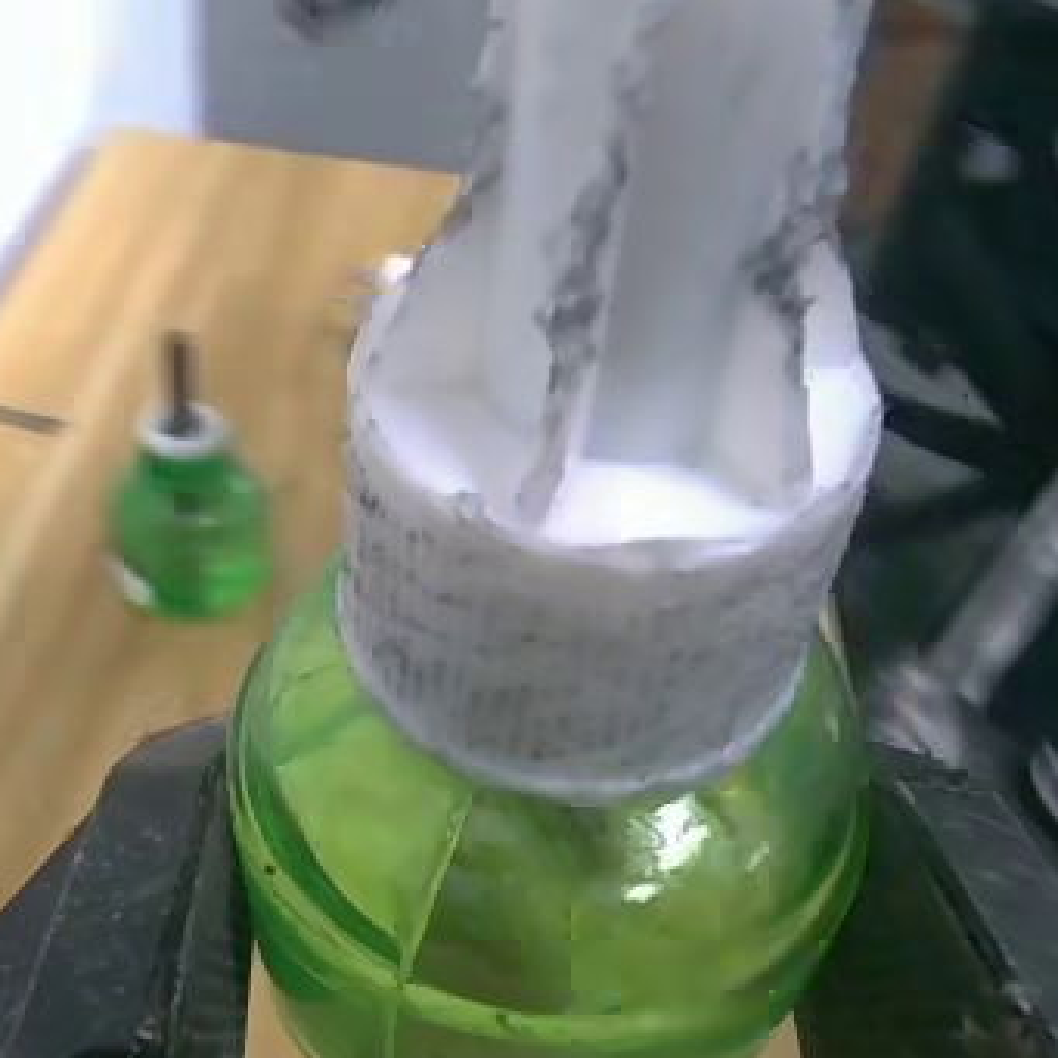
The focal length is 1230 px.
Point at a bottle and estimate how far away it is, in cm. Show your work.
Location: (190, 550)
Opposite edges: (123, 483), (250, 471)
Size in pixels = sqrt((250 - 123)^2 + (483 - 471)^2) = 128 px
Actual size ≈ 3.3 cm
Depth = focal length * actual size / size in pixels = 1230 * 3.3 / 128 = 31.7 cm
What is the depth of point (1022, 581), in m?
0.950
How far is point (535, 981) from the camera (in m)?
0.068
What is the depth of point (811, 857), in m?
0.071
